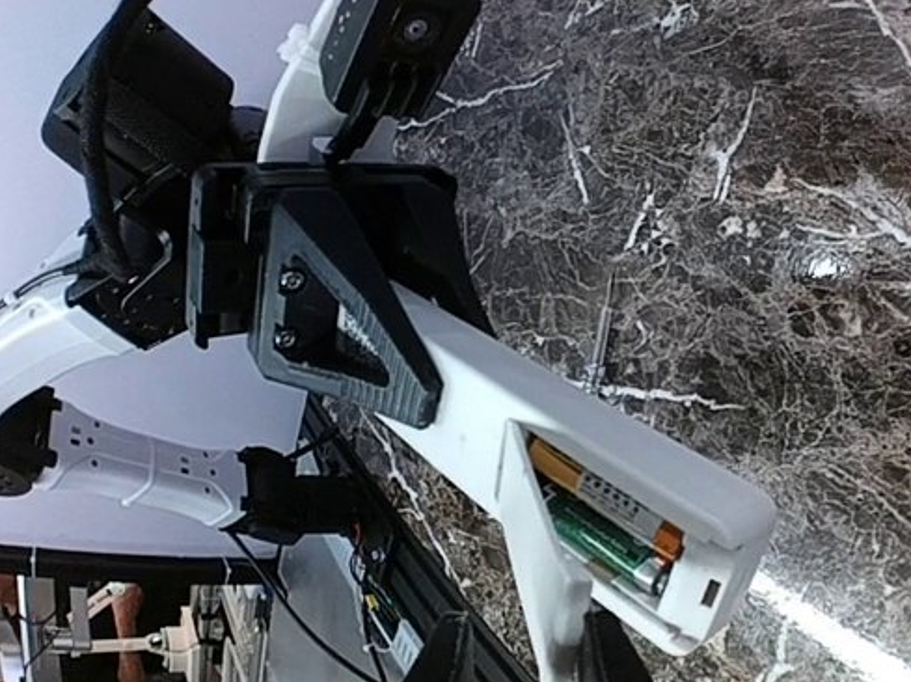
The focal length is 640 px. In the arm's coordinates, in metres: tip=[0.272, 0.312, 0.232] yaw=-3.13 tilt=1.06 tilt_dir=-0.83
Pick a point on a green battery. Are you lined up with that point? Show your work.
Green battery: at (587, 531)
Going straight down, the gripper lands at: (672, 604)
Error right in the image ≈ -0.021 m
Error up in the image ≈ 0.014 m
Image right, in the arm's axes = (cos(yaw), sin(yaw)) = (cos(-3.13), sin(-3.13)) = (-1.000, -0.012)
Image up, in the arm's axes = (-sin(yaw), cos(yaw)) = (0.012, -1.000)
Move = error right × image right + error up × image up = -0.021 × (-1.000, -0.012) + 0.014 × (0.012, -1.000) = (0.021, -0.014) m
Target = tip + move = (0.272, 0.312) + (0.021, -0.014) = (0.293, 0.298) m
Distance to move = √(0.021² + (-0.014)²) = 0.025 m
Lined up (within 0.02 m)? 0.025 ≥ 0.02, so no
